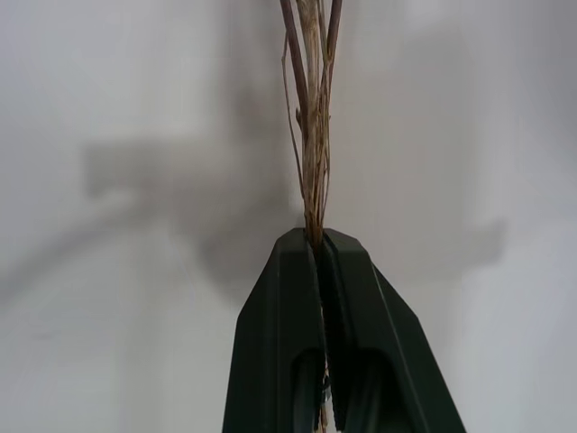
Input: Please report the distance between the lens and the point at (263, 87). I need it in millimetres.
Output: I'd say 104mm.
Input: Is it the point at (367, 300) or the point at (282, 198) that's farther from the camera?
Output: Probably the point at (282, 198).
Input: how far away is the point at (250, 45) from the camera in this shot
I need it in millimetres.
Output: Somewhere near 102mm.
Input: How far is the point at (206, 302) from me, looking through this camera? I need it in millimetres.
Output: Roughly 117mm from the viewpoint.
